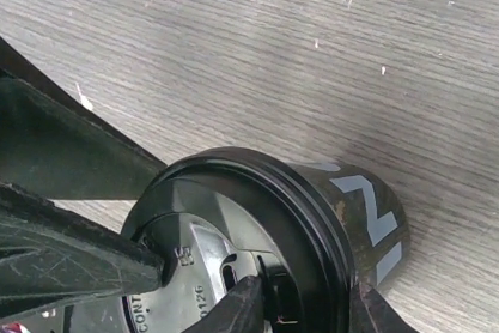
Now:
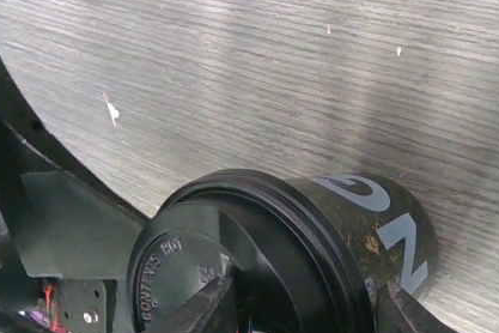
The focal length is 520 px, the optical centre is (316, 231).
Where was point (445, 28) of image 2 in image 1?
[429, 53]
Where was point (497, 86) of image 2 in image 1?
[473, 111]
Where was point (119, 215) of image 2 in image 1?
moved
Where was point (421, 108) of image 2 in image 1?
[401, 125]
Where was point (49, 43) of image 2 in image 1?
[20, 29]
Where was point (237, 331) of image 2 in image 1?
moved
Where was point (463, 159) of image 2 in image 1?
[438, 176]
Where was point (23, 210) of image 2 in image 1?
moved
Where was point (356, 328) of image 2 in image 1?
moved
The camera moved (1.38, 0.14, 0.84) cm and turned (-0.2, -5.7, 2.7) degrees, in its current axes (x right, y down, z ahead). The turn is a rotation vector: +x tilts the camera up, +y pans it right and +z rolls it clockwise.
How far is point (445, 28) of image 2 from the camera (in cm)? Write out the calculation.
Same point in image 1: (429, 53)
Lens distortion: small
Corrected for the turn = (429, 53) rotated by (0.2, 5.7, -2.7) degrees = (476, 40)
Shift in x = 476 − 445 = 31 px
Pixels from centre = 476 − 316 = 160 px
Depth = (focal length × move right − pixels from centre × move ahead) / shift = (520 × 1.38 − 160 × 0.84) / 31 = (717.6 − 134.4) / 31 = 583.2 / 31 = 18.8 cm
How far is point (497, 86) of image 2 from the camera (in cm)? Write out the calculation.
Same point in image 1: (473, 111)
Lens distortion: small
Corrected for the turn = (473, 111) rotated by (0.2, 5.7, -2.7) degrees = (525, 96)
Shift in x = 525 − 497 = 28 px
Pixels from centre = 525 − 316 = 209 px
Depth = (focal length × move right − pixels from centre × move ahead) / shift = (520 × 1.38 − 209 × 0.84) / 28 = (717.6 − 175.56) / 28 = 542.04 / 28 = 19.4 cm
